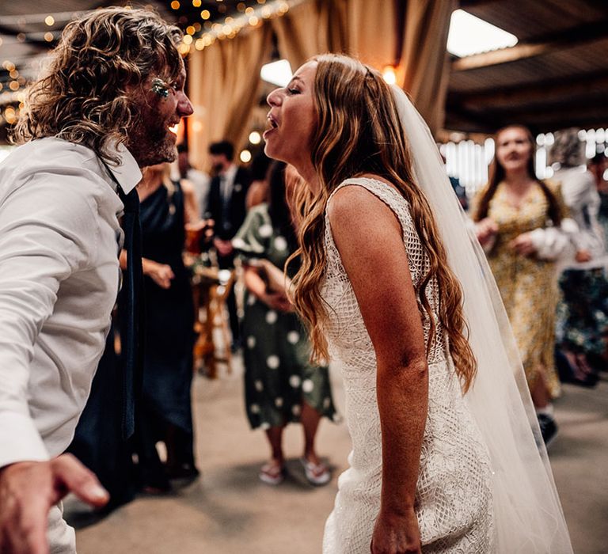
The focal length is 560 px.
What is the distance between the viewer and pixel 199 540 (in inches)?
93.0

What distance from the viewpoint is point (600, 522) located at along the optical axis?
7.91 ft

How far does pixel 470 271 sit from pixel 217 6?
5.18 meters

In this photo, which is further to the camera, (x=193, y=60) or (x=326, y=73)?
(x=193, y=60)

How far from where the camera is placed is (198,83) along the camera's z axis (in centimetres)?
593

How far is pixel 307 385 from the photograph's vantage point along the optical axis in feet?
9.27

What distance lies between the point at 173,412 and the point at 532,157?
2.39 m

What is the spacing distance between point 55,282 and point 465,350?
2.71 feet

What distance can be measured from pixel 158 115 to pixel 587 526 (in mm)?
2386

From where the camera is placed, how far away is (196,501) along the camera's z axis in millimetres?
2697

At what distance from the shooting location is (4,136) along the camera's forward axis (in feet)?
38.9

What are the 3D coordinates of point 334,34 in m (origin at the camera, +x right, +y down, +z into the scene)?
(0.22, -1.74, 4.05)

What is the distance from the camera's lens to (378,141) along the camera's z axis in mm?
1143

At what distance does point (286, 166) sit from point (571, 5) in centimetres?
426

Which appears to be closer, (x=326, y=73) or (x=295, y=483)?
(x=326, y=73)

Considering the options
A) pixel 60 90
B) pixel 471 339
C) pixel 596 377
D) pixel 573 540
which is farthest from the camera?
pixel 596 377

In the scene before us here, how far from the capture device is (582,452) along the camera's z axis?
309 centimetres

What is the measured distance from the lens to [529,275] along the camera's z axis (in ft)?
10.2

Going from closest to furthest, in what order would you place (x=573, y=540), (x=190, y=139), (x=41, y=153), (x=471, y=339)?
(x=41, y=153), (x=471, y=339), (x=573, y=540), (x=190, y=139)

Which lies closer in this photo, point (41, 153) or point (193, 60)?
point (41, 153)

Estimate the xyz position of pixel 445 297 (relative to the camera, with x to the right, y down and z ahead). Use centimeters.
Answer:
(29, 4, 114)

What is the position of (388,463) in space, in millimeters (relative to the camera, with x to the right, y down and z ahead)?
(148, 328, 992)

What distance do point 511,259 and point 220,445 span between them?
2.00m
